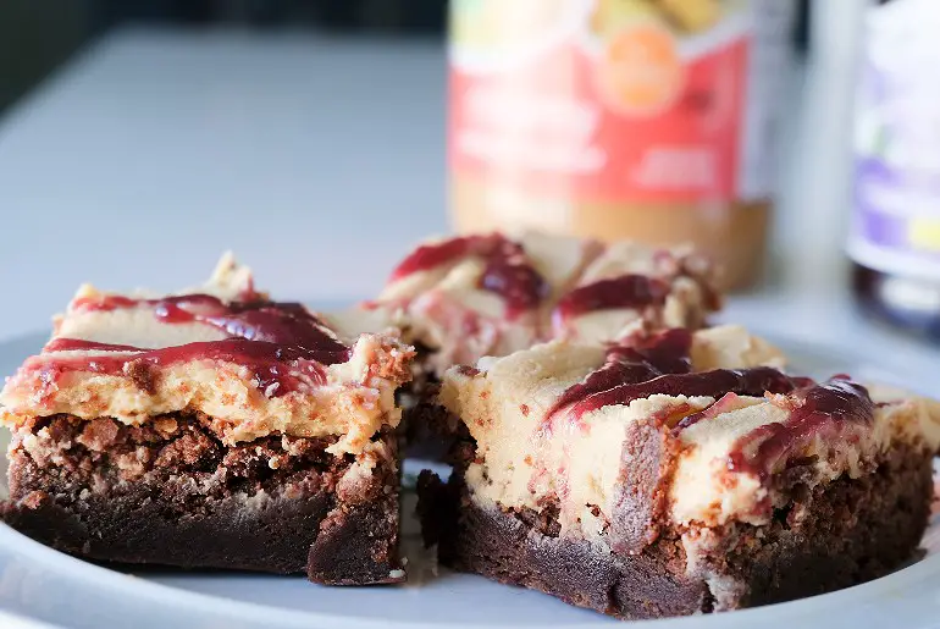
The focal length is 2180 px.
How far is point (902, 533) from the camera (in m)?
0.318
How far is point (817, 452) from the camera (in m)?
0.295
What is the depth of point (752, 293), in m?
0.475
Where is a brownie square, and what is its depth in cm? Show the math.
Pixel: (525, 305)
Endpoints: (335, 324), (712, 265)
Size in the image = √((712 - 335)² + (324 - 265)²) = 382 px
Real size ≈ 6.2 cm
Depth = focal length × real size / size in the image = 2180 × 6.2 / 382 = 35.4 cm
